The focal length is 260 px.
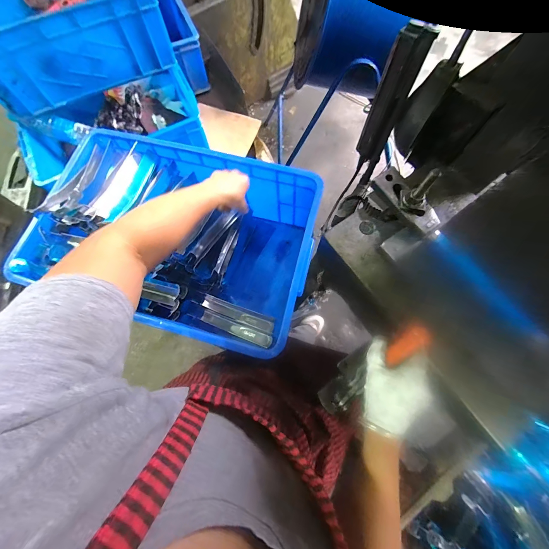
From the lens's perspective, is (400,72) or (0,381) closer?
(0,381)

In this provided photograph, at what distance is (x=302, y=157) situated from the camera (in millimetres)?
1717

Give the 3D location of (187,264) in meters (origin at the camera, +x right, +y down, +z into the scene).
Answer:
(-0.187, -0.021, 0.566)

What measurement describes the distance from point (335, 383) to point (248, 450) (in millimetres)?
230

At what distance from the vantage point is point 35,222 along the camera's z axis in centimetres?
50.1

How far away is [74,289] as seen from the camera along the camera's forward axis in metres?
0.210

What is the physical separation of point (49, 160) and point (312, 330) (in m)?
1.088

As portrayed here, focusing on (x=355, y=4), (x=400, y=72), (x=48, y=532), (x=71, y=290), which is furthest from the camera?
(x=355, y=4)

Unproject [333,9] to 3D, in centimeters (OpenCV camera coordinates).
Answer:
(16.7, -74.4, 74.4)

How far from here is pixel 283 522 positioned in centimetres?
20.3

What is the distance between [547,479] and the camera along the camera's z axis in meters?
0.493

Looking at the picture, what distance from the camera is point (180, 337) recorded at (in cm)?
123.7

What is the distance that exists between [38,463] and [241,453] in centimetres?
14.1

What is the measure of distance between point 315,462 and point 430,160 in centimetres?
65.5

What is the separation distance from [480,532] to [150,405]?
71.9cm

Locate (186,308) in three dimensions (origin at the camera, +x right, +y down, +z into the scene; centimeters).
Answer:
(-20.4, 7.8, 61.2)

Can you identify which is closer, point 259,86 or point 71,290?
point 71,290

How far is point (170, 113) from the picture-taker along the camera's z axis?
0.864m

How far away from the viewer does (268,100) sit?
1.584 meters

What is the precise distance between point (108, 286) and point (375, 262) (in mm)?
430

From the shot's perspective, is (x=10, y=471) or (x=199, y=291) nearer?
(x=10, y=471)

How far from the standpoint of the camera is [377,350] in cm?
36.1

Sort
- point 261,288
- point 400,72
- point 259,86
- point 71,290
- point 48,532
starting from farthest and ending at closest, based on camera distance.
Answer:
point 259,86 > point 261,288 > point 400,72 > point 71,290 > point 48,532
